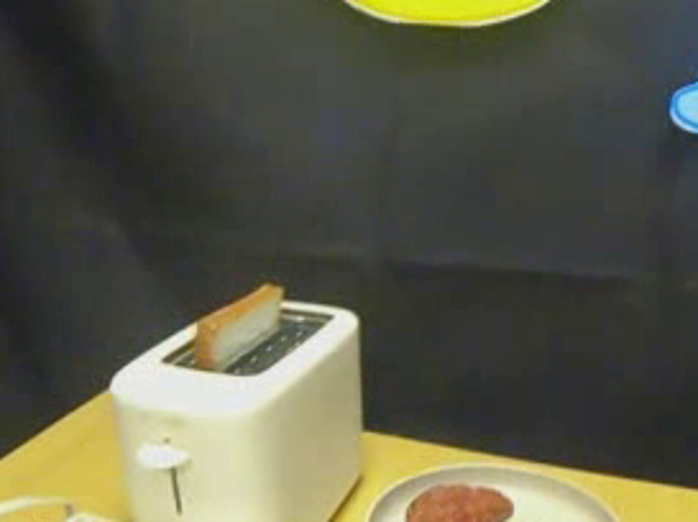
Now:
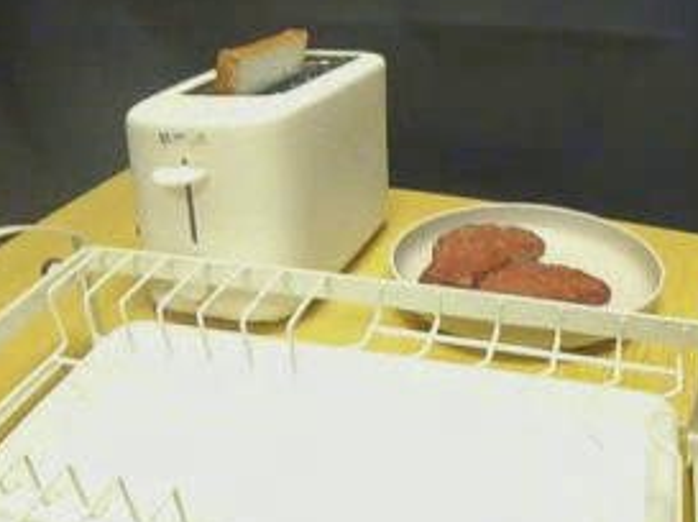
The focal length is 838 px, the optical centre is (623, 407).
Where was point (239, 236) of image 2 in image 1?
[221, 516]
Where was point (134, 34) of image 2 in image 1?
[118, 243]
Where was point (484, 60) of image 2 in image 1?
[455, 301]
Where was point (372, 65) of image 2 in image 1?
[345, 326]
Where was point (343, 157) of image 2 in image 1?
[318, 428]
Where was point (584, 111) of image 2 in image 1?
[552, 349]
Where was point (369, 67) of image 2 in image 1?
[343, 330]
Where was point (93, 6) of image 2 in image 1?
[79, 208]
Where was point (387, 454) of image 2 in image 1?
out of view
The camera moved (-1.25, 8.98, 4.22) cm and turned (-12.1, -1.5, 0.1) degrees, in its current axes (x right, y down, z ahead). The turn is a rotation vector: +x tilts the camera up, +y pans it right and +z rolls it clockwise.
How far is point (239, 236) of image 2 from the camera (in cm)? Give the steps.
Match in image 1: (221, 516)
Lens distortion: too large to triangulate
Estimated depth ≈ 45.9 cm
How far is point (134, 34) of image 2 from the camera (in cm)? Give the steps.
Match in image 1: (118, 243)
Lens distortion: too large to triangulate
Estimated depth ≈ 68.9 cm
